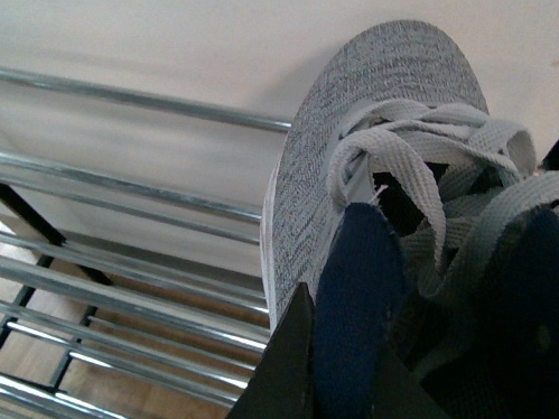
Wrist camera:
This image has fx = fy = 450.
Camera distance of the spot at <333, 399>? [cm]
6.7cm
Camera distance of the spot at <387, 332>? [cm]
7.1cm
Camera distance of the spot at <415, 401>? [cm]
6.4cm
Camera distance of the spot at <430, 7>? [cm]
21.0cm
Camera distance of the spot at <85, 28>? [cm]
27.1cm
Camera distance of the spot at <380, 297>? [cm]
7.2cm
